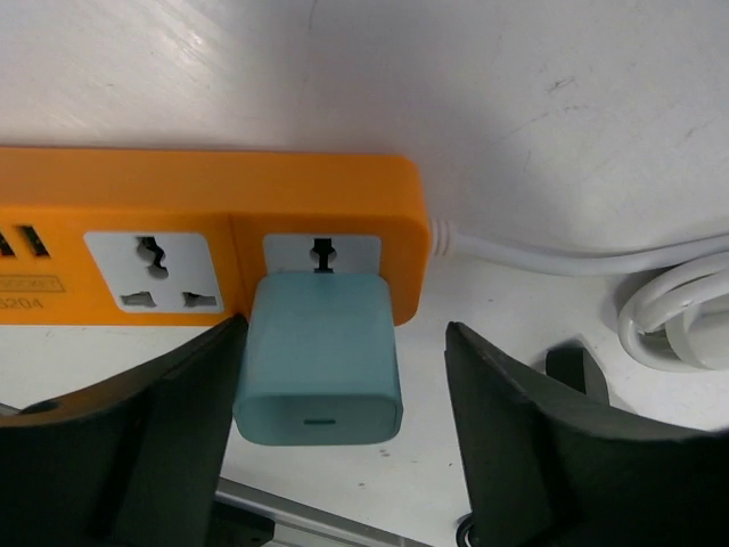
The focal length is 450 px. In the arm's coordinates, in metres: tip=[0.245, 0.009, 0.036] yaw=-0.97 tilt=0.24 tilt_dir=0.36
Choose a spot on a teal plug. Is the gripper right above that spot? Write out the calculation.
Teal plug: at (319, 359)
Spot straight below the gripper: (345, 329)
Gap right in the image ≈ -0.006 m
Gap up in the image ≈ 0.021 m, ignoring height (the point only appears below the landing spot because of the viewpoint)
Image right, in the arm's axes = (cos(yaw), sin(yaw)) = (cos(-0.97), sin(-0.97)) = (0.565, -0.825)
Image up, in the arm's axes = (-sin(yaw), cos(yaw)) = (0.825, 0.565)
Move = gap right * image right + gap up * image up = -0.006 * (0.565, -0.825) + 0.021 * (0.825, 0.565) = (0.014, 0.017) m
Goal = tip + move = (0.245, 0.009) + (0.014, 0.017) = (0.259, 0.026) m
Length of the move = sqrt(0.014^2 + 0.017^2) = 0.022 m
Lined up (within 0.02 m)? 0.022 >= 0.02, so no
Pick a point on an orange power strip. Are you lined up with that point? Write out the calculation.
Orange power strip: at (171, 194)
Spot straight below the gripper: (345, 329)
Gap right in the image ≈ -0.046 m
Gap up in the image ≈ 0.048 m
Image right, in the arm's axes = (cos(yaw), sin(yaw)) = (cos(-0.97), sin(-0.97)) = (0.565, -0.825)
Image up, in the arm's axes = (-sin(yaw), cos(yaw)) = (0.825, 0.565)
Move = gap right * image right + gap up * image up = -0.046 * (0.565, -0.825) + 0.048 * (0.825, 0.565) = (0.014, 0.065) m
Goal = tip + move = (0.245, 0.009) + (0.014, 0.065) = (0.259, 0.074) m
Length of the move = sqrt(0.014^2 + 0.065^2) = 0.066 m
Lined up (within 0.02 m)? 0.066 >= 0.02, so no
